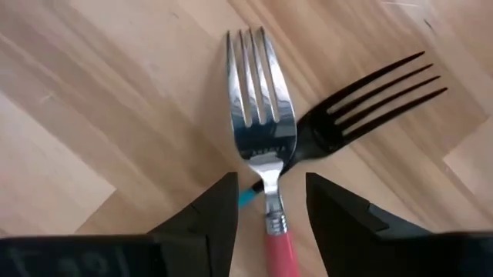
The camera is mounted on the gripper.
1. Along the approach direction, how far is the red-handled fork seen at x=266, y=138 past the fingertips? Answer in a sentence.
Only counting the approach direction, the red-handled fork seen at x=266, y=138 is forward of the fingertip plane by 0.7 cm.
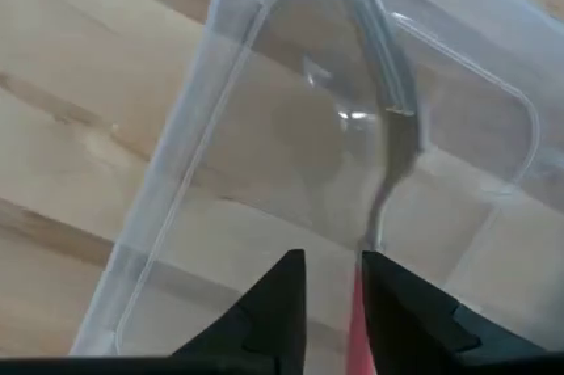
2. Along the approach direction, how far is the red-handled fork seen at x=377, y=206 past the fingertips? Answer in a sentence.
Only counting the approach direction, the red-handled fork seen at x=377, y=206 is forward of the fingertip plane by 6.2 cm.
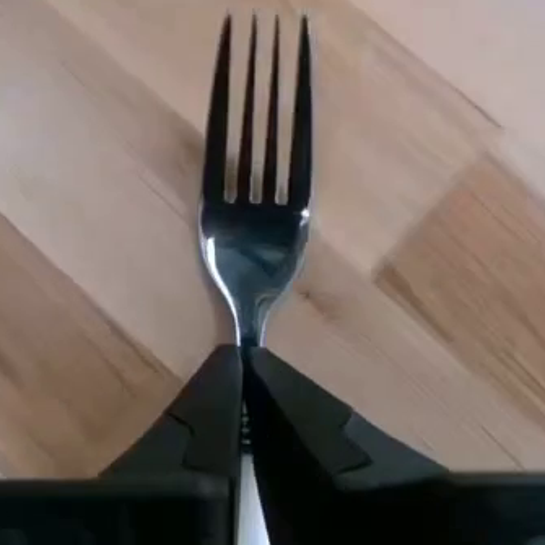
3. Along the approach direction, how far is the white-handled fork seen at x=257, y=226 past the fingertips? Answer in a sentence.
Only counting the approach direction, the white-handled fork seen at x=257, y=226 is forward of the fingertip plane by 1.5 cm.
